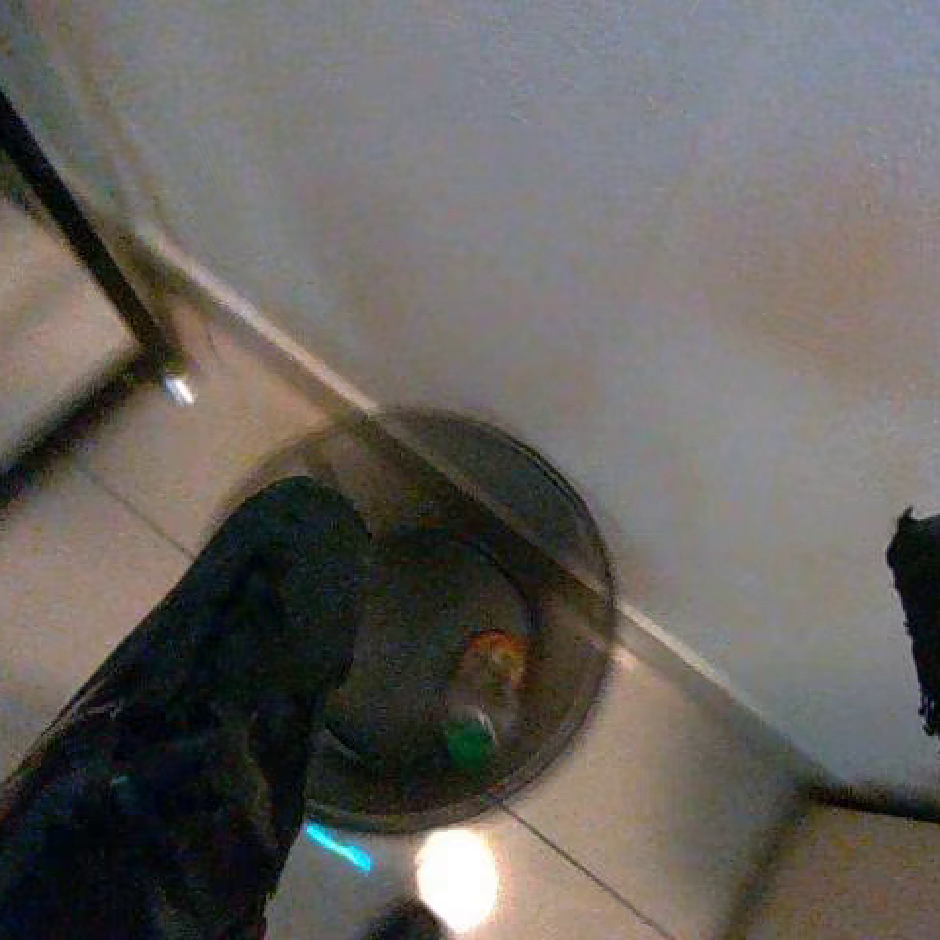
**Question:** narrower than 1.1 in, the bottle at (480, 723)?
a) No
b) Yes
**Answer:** a)

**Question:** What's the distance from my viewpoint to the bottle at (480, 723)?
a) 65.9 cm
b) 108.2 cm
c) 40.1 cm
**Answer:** a)

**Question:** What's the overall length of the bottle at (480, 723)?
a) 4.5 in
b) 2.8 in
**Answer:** a)

